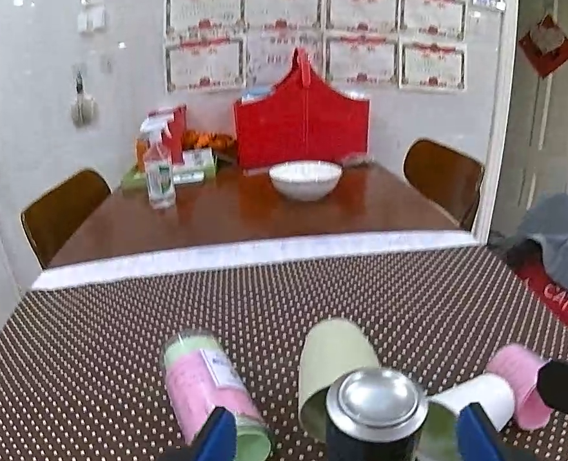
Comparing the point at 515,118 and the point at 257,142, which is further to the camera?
the point at 515,118

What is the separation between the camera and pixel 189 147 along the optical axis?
127.4 centimetres

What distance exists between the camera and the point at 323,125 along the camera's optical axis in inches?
46.90

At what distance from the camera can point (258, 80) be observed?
1303mm

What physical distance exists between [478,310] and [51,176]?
4.817ft

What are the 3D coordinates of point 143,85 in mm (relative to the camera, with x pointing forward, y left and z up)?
(1262, 493, 516)

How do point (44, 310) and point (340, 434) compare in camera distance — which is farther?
point (44, 310)

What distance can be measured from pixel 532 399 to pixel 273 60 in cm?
127.0

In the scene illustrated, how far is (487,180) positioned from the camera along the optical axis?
5.004 ft

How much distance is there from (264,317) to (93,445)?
0.846ft

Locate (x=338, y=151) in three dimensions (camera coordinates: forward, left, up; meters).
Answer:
(1.229, -0.165, 0.251)

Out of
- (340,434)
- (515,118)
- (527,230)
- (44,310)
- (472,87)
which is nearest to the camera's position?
(340,434)

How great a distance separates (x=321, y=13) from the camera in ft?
4.027

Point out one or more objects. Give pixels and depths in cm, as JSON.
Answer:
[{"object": "upright can", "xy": [372, 447], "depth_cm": 19.7}]

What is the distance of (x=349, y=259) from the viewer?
61.6 cm

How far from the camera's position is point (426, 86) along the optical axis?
135.6 cm

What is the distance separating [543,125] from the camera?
1.960 m

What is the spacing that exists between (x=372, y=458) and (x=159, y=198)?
82.3 centimetres
